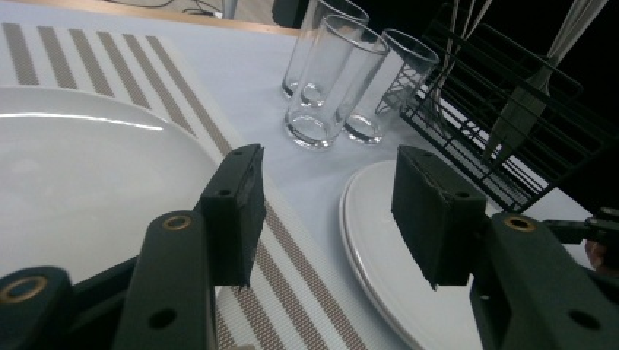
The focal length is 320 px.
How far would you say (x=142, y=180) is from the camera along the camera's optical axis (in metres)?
0.211

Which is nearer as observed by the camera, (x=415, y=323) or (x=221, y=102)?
(x=415, y=323)

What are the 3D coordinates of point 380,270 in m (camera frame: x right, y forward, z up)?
(0.051, 0.224, -0.068)

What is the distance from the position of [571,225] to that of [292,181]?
0.253 meters

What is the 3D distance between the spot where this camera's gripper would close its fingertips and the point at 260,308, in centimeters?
11.5

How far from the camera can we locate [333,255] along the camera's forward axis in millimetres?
229

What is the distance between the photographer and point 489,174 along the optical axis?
1.110 ft

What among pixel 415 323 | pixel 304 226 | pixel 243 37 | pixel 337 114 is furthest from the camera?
pixel 243 37

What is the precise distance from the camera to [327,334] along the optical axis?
0.608 ft

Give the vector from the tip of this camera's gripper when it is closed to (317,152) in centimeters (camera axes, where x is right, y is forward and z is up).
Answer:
(0.4, 20.3, 1.7)

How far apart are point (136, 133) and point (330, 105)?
0.157 meters

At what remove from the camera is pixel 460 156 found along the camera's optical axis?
1.213ft

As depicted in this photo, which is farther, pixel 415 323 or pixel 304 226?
pixel 304 226

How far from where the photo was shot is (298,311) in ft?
0.618

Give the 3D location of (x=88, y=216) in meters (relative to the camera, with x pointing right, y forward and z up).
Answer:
(-0.126, 0.179, -0.024)

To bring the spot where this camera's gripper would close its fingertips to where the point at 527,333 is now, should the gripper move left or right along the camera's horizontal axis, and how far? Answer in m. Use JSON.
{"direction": "right", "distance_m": 0.032}

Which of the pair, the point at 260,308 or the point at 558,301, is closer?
the point at 558,301

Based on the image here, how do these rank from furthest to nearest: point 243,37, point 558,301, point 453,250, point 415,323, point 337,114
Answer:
point 243,37
point 337,114
point 415,323
point 453,250
point 558,301

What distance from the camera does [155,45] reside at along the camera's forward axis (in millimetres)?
336

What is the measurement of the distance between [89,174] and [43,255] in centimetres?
5.9

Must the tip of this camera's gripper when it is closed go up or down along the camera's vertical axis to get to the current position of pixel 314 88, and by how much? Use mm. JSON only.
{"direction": "up", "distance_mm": 71}

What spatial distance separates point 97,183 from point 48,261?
5.6 cm

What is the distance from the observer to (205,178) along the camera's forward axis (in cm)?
21.8

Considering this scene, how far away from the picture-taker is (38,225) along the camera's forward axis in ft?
0.545

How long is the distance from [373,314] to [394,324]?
2.5 cm

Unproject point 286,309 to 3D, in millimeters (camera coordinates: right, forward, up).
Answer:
(-13, 187, -80)
